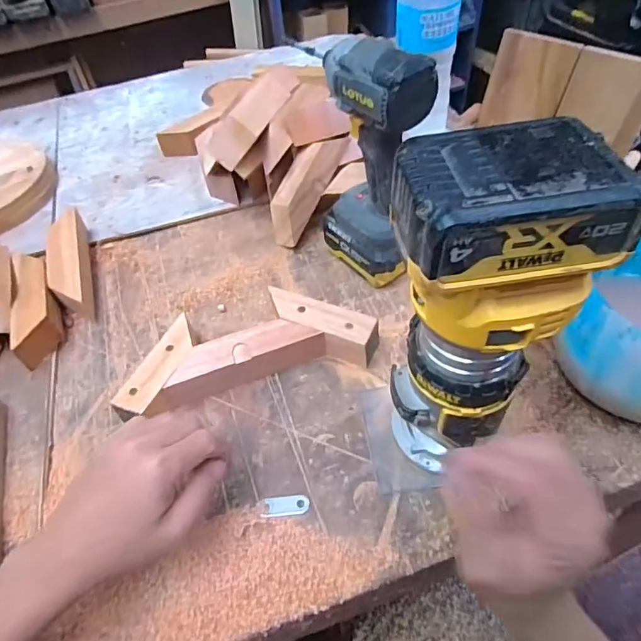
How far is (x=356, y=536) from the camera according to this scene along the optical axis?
0.39 m

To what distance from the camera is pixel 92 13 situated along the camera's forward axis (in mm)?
1724

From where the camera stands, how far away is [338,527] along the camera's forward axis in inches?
15.47

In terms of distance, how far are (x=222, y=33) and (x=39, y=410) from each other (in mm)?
1907

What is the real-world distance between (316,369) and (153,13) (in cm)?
191.6

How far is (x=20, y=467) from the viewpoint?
0.44 m

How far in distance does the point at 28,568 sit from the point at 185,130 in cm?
64.4

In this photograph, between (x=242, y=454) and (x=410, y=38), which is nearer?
(x=242, y=454)

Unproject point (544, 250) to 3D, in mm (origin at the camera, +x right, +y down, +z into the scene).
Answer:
(106, -33, 225)

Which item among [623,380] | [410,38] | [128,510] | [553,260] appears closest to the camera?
[553,260]

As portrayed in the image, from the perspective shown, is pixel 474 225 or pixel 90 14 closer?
pixel 474 225

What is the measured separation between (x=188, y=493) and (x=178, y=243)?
384 millimetres

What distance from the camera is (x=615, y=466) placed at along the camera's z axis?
407 mm

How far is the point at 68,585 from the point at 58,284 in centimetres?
35.1

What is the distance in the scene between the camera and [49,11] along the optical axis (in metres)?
1.65

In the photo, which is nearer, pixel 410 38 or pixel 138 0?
pixel 410 38

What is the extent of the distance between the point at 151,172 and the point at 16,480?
481 millimetres

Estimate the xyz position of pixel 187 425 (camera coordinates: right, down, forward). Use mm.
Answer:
(-103, 81, 366)

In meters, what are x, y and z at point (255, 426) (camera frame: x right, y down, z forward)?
(-0.062, 0.103, 0.457)

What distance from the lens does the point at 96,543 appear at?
30.5 centimetres

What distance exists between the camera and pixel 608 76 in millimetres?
1192

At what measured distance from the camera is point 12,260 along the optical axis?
56.1 centimetres

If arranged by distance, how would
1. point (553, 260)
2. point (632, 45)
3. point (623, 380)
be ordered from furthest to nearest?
point (632, 45), point (623, 380), point (553, 260)
